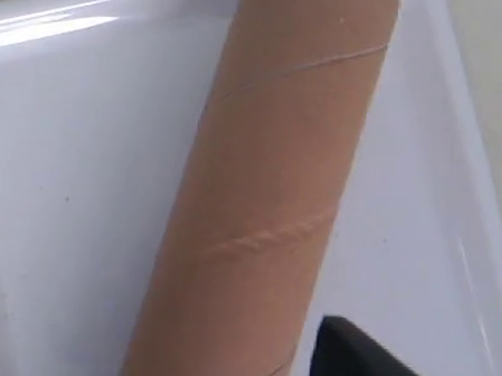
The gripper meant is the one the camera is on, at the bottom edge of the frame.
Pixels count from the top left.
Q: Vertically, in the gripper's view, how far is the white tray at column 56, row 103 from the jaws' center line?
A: up 1.9 cm
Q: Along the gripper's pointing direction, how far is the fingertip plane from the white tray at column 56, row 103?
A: 13.3 cm
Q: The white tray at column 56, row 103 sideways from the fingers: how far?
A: left 3.5 cm
